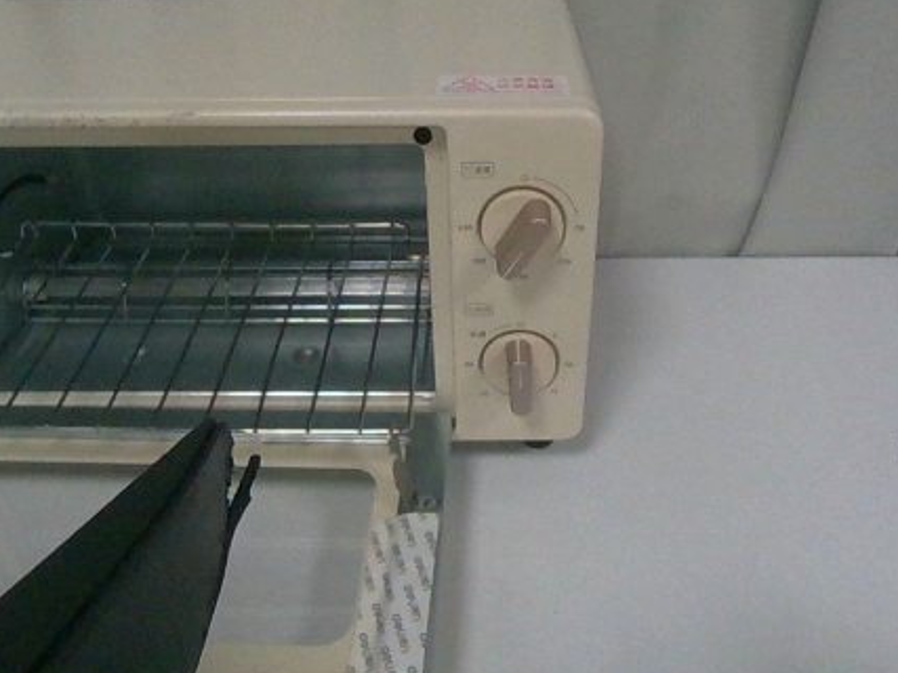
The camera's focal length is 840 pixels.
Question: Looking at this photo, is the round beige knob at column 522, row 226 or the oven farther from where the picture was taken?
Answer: The oven is more distant.

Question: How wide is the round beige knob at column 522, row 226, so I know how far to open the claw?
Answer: Close to 1.3 inches.

